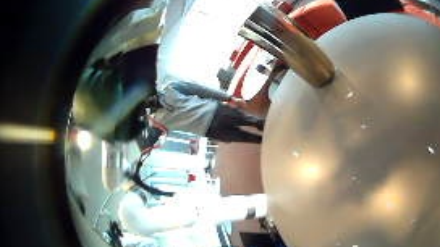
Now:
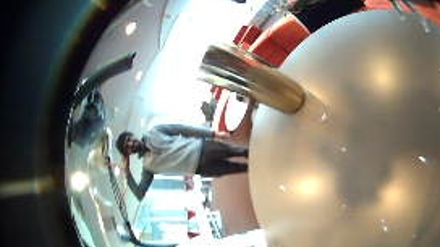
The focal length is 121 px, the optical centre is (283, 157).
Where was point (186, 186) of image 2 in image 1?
[191, 150]
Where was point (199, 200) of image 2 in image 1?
[202, 166]
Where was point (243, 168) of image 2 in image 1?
[252, 138]
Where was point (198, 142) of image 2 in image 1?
[213, 105]
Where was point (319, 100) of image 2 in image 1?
[347, 80]
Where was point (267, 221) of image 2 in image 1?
[273, 186]
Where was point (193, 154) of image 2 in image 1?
[206, 115]
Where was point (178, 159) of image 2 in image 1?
[191, 118]
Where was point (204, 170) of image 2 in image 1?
[214, 132]
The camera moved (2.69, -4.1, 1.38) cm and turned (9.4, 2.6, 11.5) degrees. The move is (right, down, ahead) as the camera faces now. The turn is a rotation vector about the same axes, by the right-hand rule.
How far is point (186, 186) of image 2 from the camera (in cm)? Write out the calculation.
Same point in image 1: (191, 150)
Lens distortion: too large to triangulate
Estimated depth ≈ 388.1 cm
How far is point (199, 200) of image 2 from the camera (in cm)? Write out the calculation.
Same point in image 1: (202, 166)
Lens distortion: too large to triangulate
Estimated depth ≈ 405.6 cm
